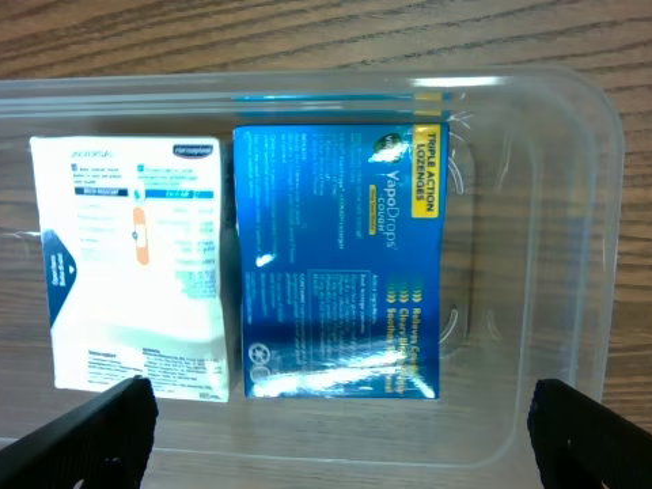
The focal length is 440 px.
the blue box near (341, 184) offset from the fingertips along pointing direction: 0.088 m.
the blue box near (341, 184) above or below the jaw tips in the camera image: Above.
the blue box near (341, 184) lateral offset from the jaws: Right: 0.002 m.
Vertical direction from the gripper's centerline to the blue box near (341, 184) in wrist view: Up.
